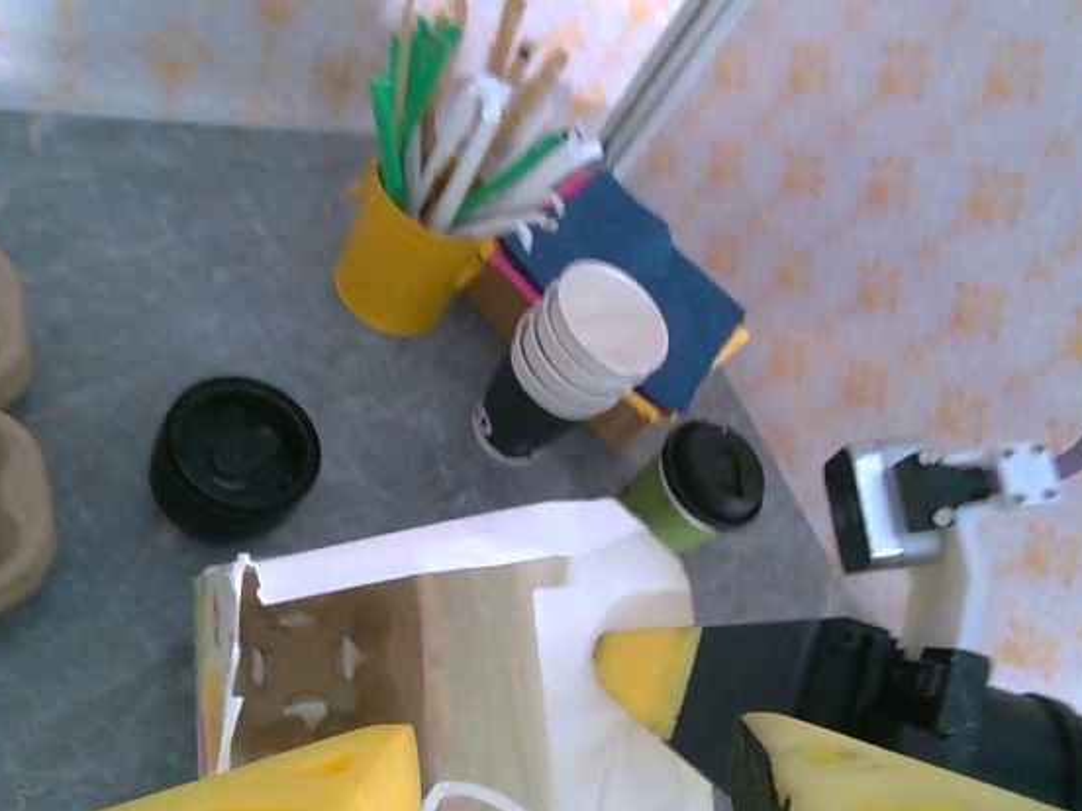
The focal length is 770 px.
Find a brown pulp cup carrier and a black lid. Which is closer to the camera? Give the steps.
Brown pulp cup carrier: pixel (0, 533), depth ≈ 38.2 cm
Black lid: pixel (712, 465), depth ≈ 55.5 cm
Depths: 38.2 < 55.5
Answer: brown pulp cup carrier
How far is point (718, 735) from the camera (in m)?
0.221
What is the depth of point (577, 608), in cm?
25.0
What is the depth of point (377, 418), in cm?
57.8
